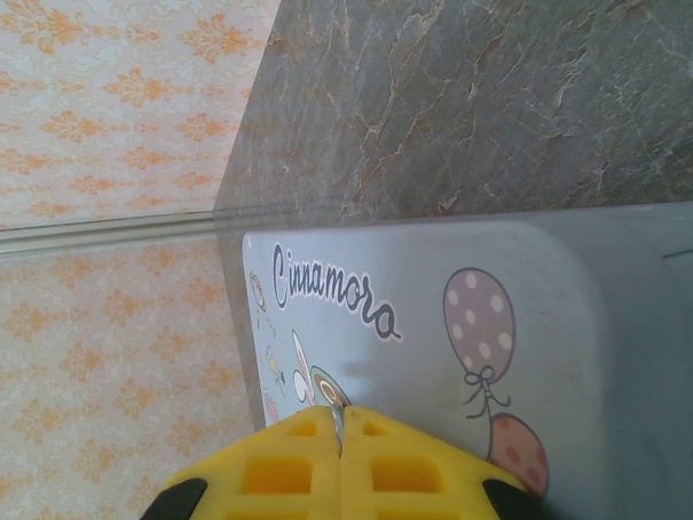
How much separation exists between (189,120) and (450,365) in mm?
471

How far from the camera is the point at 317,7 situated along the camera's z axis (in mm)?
271

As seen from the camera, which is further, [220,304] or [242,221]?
[220,304]

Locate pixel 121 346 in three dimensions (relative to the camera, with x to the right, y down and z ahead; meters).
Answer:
(-0.344, 0.133, 0.680)

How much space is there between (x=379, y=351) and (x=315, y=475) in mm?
36

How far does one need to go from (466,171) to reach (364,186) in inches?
3.31

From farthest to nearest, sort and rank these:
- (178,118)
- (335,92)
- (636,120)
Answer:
1. (178,118)
2. (335,92)
3. (636,120)

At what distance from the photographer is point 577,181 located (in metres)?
0.132

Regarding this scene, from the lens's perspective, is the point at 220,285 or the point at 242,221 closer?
the point at 242,221

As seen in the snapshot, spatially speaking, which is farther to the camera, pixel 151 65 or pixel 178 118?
pixel 178 118

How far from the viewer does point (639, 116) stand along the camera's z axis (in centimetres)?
11.4

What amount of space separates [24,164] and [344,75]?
1.405 feet

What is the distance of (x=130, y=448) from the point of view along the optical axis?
0.649 metres

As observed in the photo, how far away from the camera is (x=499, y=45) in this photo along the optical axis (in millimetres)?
150

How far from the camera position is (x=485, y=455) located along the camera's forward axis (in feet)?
0.237

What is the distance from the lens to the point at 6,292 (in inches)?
25.23

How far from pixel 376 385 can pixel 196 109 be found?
1.426 feet

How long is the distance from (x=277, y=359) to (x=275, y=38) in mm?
276

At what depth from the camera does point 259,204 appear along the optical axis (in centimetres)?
45.0

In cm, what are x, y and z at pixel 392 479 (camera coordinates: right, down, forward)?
(0.8, 3.6, 7.3)

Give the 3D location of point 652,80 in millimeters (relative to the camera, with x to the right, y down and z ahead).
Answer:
(75, -44, 110)

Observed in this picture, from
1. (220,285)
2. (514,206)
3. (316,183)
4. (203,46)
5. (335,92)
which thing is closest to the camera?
(514,206)

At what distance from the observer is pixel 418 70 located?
191 mm
